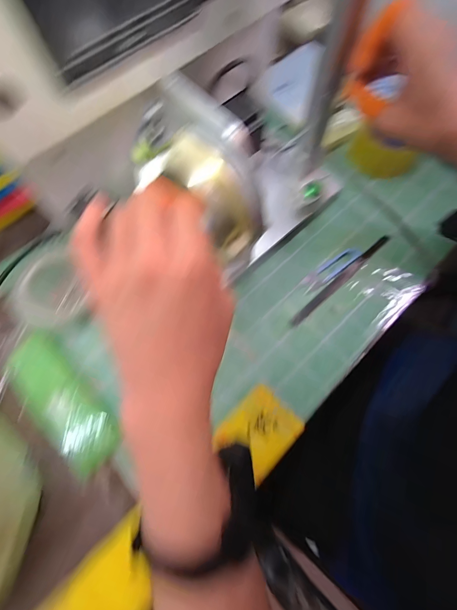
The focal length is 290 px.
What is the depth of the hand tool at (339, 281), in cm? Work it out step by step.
Opposite edges: (291, 326), (386, 235)
Actual span across the line of sight ≈ 18.4 cm
Span in pixels = √((386 - 291)² + (326 - 235)²) = 132 px
Depth = focal length × actual span / span in pixels = 290 × 18.4 / 132 = 40.4 cm
